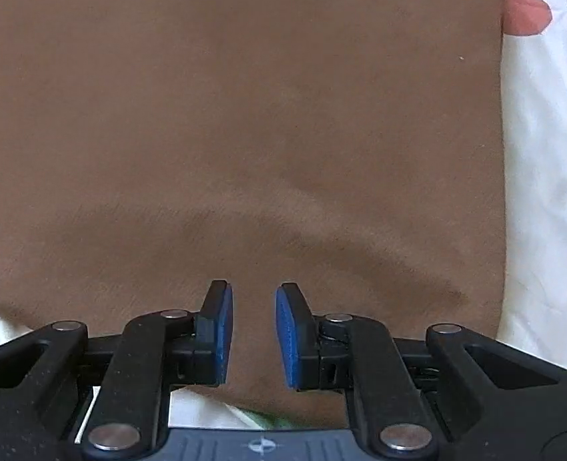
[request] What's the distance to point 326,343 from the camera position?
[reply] Point 326,343 sits about 0.097 m away.
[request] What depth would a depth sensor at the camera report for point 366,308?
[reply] Roughly 0.195 m.
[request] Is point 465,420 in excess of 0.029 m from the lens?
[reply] Yes.
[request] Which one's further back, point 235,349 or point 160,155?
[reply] I'd go with point 160,155.
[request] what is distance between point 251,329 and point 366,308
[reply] The distance is about 0.046 m.
